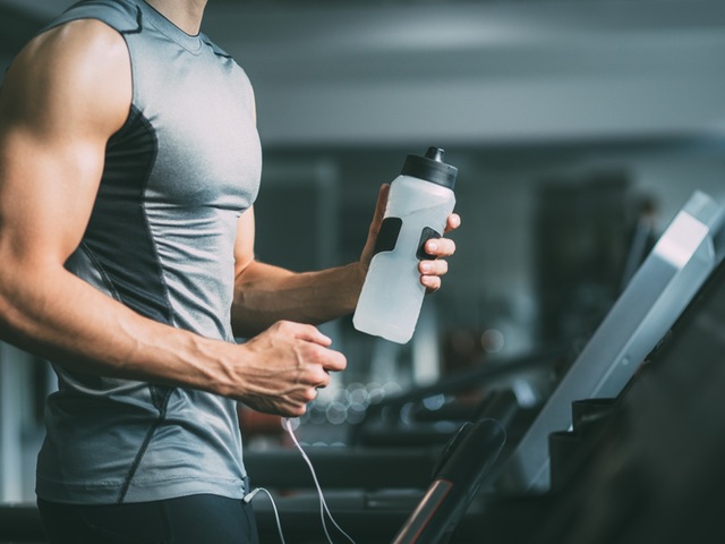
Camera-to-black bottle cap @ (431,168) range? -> 1.7 m
